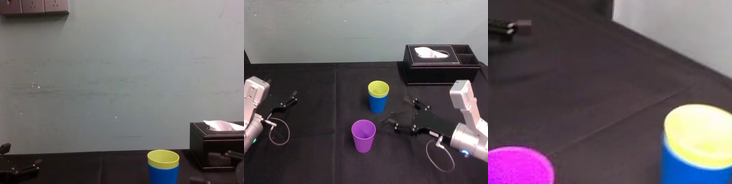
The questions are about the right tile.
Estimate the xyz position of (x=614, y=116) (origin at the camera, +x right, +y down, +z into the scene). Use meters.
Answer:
(0.005, 0.031, 0.451)

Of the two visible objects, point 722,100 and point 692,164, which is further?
point 722,100

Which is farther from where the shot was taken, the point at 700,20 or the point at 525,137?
the point at 700,20

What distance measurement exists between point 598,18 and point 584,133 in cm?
35.8

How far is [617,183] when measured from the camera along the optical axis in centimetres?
35.8

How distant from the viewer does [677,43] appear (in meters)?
0.962

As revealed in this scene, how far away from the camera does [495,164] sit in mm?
266

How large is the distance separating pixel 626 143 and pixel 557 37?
29.2 centimetres

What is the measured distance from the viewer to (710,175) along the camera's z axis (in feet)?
0.883

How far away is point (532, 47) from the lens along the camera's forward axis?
59.5 cm

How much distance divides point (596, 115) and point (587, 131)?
34 millimetres

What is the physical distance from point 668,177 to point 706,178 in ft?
0.114

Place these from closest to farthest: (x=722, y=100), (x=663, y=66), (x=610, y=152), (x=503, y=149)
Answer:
(x=503, y=149) → (x=610, y=152) → (x=722, y=100) → (x=663, y=66)

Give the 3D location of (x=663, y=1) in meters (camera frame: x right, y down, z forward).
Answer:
(0.140, -0.238, 0.956)

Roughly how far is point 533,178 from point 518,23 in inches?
8.14

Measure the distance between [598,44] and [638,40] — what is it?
0.250ft

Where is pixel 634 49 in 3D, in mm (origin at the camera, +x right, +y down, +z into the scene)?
(41, -72, 616)

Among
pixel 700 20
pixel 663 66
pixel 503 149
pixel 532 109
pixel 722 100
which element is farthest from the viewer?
pixel 700 20

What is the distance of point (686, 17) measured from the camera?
0.911m

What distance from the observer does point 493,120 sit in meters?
0.425

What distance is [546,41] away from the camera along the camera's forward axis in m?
0.616

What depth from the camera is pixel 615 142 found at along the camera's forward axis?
0.410 meters
